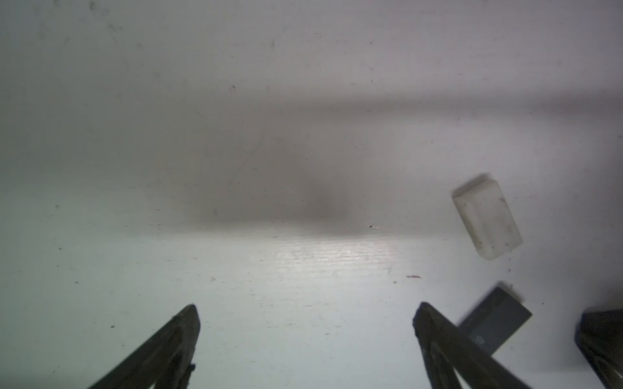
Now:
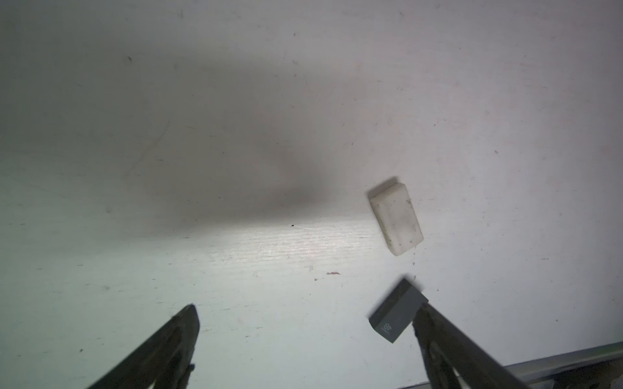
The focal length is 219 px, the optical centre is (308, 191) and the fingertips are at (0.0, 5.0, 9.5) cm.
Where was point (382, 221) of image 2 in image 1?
[470, 222]
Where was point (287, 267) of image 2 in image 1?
[365, 268]
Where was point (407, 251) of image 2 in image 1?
[501, 255]
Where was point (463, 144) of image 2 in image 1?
[574, 130]
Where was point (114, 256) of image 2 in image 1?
[219, 252]
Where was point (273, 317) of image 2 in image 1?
[351, 317]
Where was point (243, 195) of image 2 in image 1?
[323, 198]
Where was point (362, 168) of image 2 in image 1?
[444, 166]
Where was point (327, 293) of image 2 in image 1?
[407, 297]
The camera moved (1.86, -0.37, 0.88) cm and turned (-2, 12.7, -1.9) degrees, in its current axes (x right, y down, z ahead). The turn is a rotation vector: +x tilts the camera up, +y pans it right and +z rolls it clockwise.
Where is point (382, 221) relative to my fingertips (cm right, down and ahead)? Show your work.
Same point in image 1: (470, 222)
Lens distortion: small
Without the rotation = (470, 222) rotated by (2, -12.7, 1.9) degrees = (403, 215)
Parallax in x = 403 - 382 = 21 px
Pixels from centre = 403 - 308 = 95 px
Depth = (focal length * move right - pixels from centre * move ahead) / parallax = (219 * 1.86 - 95 * 0.88) / 21 = (407.34 - 83.6) / 21 = 323.74 / 21 = 15.4 cm
Right of the camera = (x - centre x) * depth / focal length = (382 - 308) * 15.4 / 219 = 5.2 cm
Down from the camera = (y - centre y) * depth / focal length = (221 - 191) * 15.4 / 219 = 2.1 cm
From the fingertips = (right, down, depth) - fingertips = (5.2, 2.1, 15.4) - (0.0, 5.0, 9.5) = (5.2, -2.9, 5.9) cm
Would the fingertips close on that exact spot? no
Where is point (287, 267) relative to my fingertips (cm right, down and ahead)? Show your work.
Same point in image 1: (365, 268)
Lens distortion: small
Without the rotation = (365, 268) rotated by (2, -12.7, 1.9) degrees = (313, 258)
Parallax in x = 313 - 287 = 26 px
Pixels from centre = 313 - 308 = 5 px
Depth = (focal length * move right - pixels from centre * move ahead) / parallax = (219 * 1.86 - 5 * 0.88) / 26 = (407.34 - 4.4) / 26 = 402.94 / 26 = 15.5 cm
Right of the camera ≈ -1.5 cm
Down from the camera ≈ 5.1 cm
From the fingertips = (right, down, depth) - fingertips = (-1.5, 5.1, 15.5) - (0.0, 5.0, 9.5) = (-1.5, 0.1, 6.0) cm
Would the fingertips close on that exact spot? no
